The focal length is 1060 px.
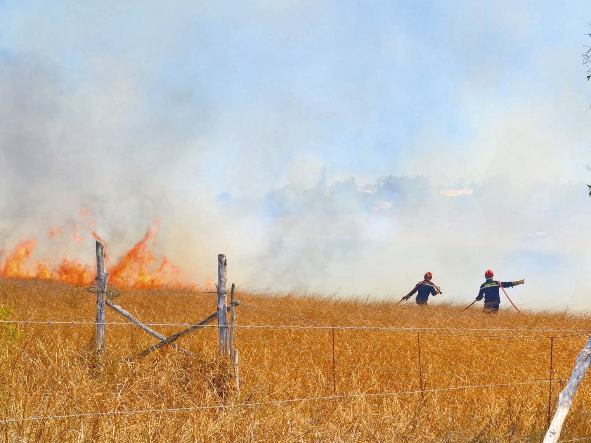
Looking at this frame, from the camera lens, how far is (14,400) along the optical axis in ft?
35.6

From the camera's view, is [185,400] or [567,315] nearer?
[185,400]

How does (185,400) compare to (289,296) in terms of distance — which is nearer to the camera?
(185,400)

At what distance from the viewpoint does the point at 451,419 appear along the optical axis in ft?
40.8

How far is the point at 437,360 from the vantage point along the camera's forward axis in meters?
19.8

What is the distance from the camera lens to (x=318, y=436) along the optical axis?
10.7 meters

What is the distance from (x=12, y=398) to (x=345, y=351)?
10.1 meters

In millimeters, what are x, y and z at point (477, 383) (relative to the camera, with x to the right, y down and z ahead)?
(3097, 2751, 18046)

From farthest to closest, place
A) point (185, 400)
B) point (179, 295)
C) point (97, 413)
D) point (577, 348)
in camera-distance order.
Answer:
point (179, 295) > point (577, 348) > point (185, 400) > point (97, 413)

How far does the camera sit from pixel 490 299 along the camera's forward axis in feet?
127

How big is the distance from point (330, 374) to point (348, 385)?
1.32m

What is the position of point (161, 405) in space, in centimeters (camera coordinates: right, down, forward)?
(-151, 207, 1198)

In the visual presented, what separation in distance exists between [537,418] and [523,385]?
3712 mm

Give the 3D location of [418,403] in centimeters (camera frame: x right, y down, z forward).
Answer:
(155, 230, 1343)

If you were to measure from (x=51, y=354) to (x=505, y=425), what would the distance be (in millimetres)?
6149

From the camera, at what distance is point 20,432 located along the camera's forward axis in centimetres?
952

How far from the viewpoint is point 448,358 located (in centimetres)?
2069

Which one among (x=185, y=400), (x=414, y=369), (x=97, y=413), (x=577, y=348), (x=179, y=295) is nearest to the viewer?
(x=97, y=413)

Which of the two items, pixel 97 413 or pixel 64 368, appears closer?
pixel 97 413

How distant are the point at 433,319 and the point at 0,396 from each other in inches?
803

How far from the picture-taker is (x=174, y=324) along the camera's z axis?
11521 millimetres

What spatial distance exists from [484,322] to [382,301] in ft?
26.2

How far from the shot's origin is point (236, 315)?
28.5m
